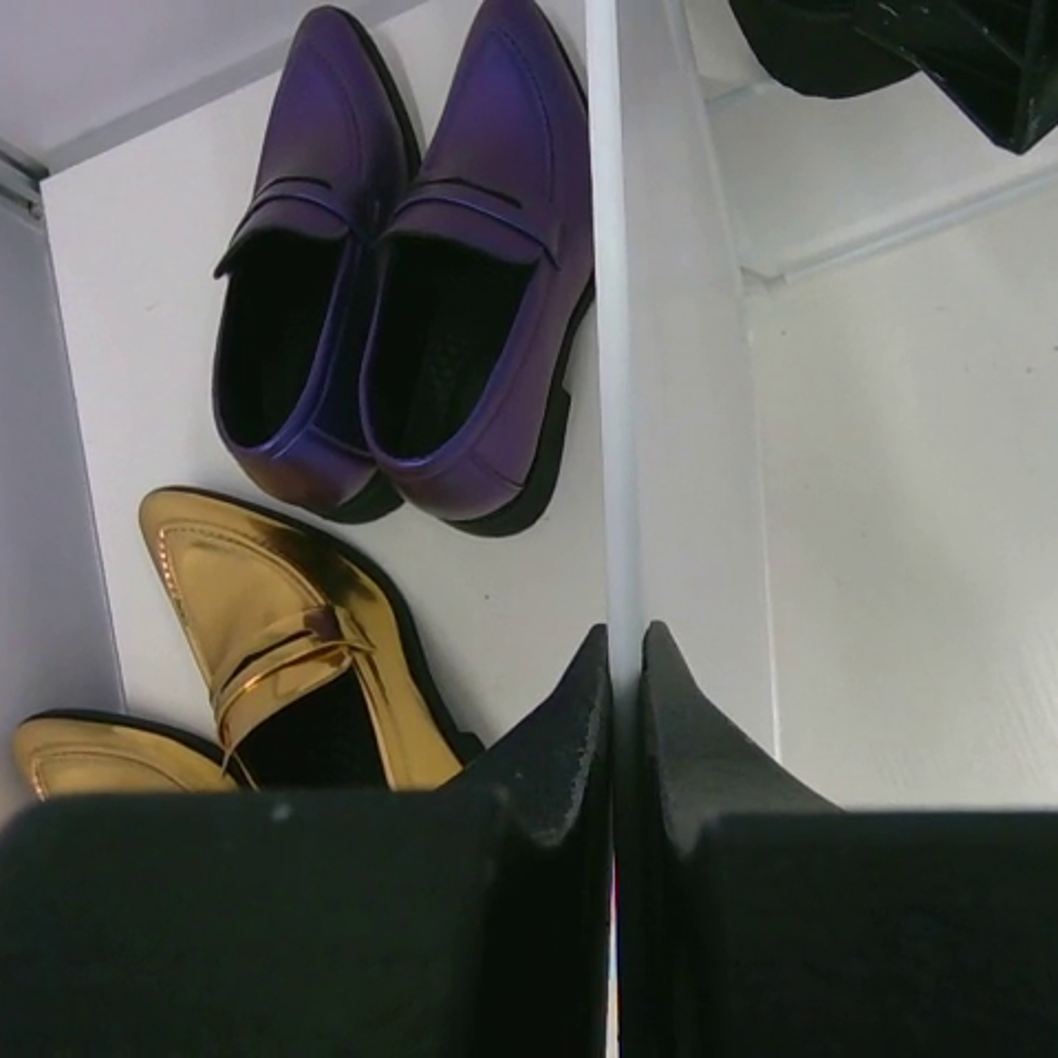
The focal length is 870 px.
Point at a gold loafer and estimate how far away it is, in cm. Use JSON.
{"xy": [298, 627], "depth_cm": 42.0}
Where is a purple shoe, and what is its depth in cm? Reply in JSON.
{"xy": [488, 243], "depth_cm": 40.2}
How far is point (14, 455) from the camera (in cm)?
54.0
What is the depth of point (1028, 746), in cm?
40.3
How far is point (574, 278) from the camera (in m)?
0.444
